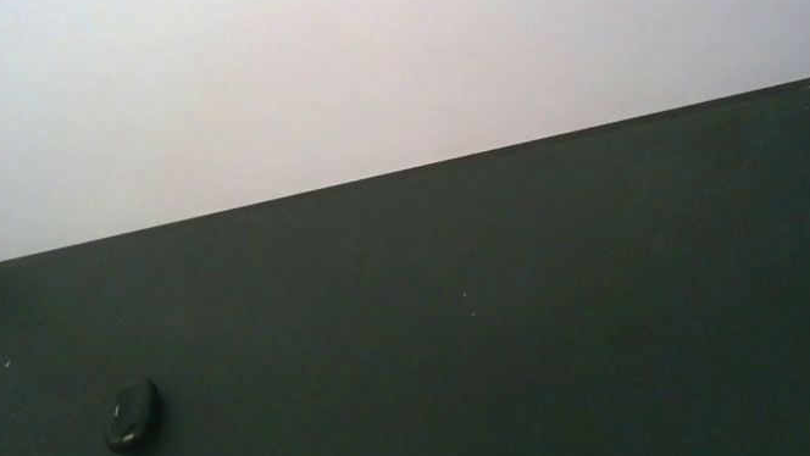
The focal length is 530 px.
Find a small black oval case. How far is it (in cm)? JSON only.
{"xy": [136, 412], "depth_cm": 43.9}
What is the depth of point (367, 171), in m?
0.637
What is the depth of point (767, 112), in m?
0.520
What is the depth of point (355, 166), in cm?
63.3
